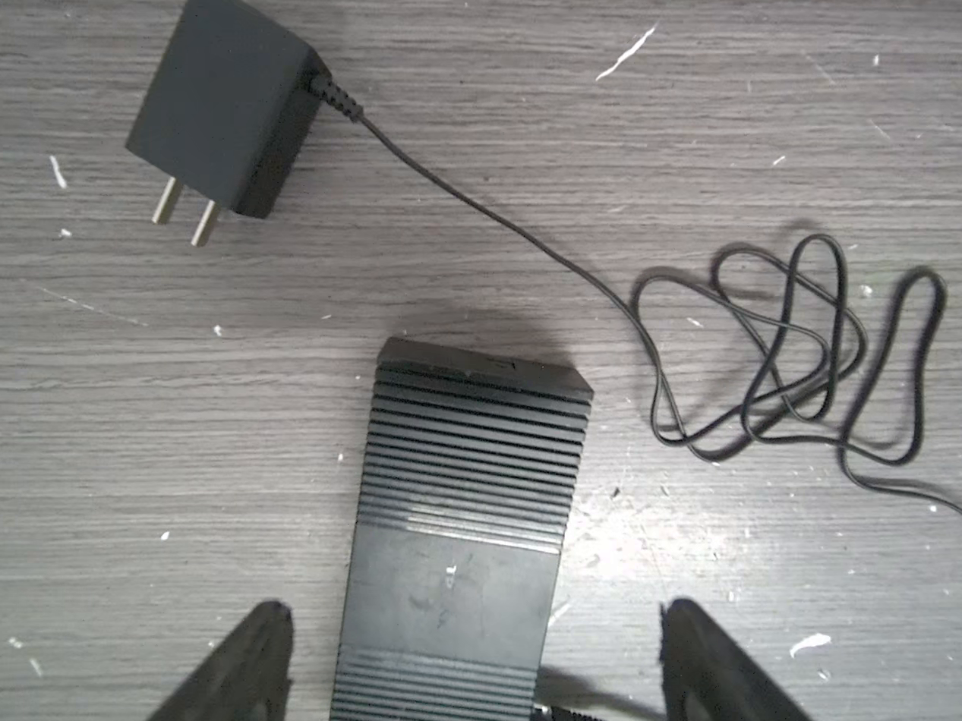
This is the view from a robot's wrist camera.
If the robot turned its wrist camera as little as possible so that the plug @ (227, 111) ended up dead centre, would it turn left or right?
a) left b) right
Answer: a)
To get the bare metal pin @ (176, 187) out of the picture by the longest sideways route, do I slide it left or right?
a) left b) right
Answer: b)
